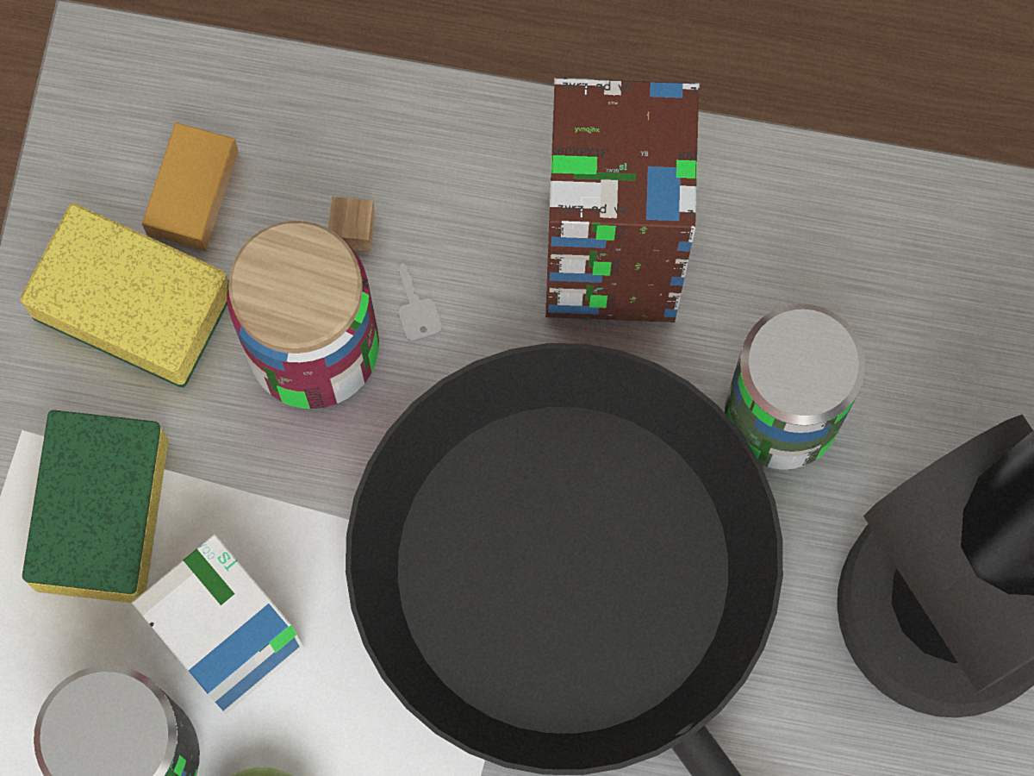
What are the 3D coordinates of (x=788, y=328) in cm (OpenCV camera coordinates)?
(14.4, -3.1, 141.8)

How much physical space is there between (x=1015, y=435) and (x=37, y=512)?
1.756 feet

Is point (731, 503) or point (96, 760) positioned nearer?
point (96, 760)

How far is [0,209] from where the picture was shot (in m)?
2.46

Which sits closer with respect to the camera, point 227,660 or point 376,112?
point 227,660

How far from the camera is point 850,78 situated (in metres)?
2.49

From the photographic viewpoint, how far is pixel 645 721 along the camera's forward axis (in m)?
1.48

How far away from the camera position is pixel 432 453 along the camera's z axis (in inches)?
59.61

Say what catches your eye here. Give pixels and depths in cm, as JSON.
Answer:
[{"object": "cube", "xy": [353, 222], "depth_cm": 153.5}, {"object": "can", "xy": [795, 384], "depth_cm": 141.1}]

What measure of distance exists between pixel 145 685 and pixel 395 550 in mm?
184

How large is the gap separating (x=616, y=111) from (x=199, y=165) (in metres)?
0.29

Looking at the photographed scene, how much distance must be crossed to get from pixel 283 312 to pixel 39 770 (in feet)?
0.98

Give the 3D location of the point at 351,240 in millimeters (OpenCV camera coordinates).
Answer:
(-95, -84, 1538)

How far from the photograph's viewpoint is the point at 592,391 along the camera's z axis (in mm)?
1518

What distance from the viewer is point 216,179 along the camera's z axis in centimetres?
154.2

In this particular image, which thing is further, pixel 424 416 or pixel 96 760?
pixel 424 416

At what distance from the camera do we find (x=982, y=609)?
51.20 inches

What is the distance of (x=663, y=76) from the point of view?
8.171 feet
